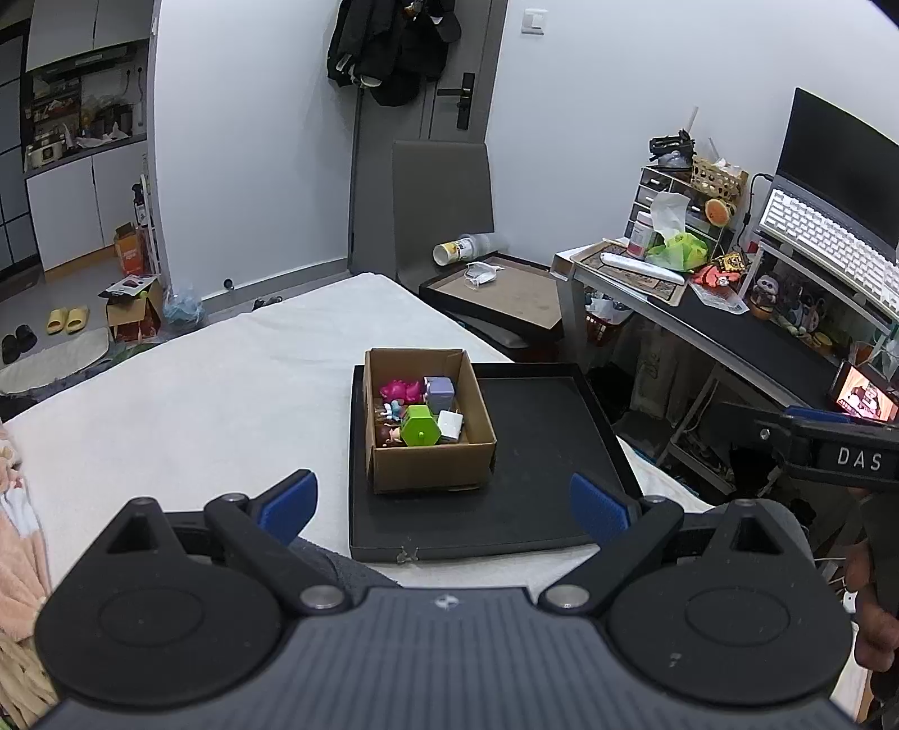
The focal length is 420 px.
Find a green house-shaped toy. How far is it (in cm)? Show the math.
Pixel: (420, 429)
Edges: (400, 425), (437, 425)
Apparent size = 437 - 400 = 37 px
Actual size ≈ 5.0 cm
Distance = focal length * actual size / apparent size = 420 * 5.0 / 37 = 56.8 cm
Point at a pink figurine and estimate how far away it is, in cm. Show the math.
Pixel: (400, 391)
Edges: (379, 392), (422, 392)
Apparent size = 422 - 379 = 43 px
Actual size ≈ 6.6 cm
Distance = focal length * actual size / apparent size = 420 * 6.6 / 43 = 64.5 cm
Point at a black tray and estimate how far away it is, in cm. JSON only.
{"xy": [554, 432], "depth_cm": 64.9}
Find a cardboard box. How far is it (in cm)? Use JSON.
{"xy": [466, 462], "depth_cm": 49.6}
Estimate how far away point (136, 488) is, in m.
0.46
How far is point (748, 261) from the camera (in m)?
0.63
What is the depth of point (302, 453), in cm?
56.2
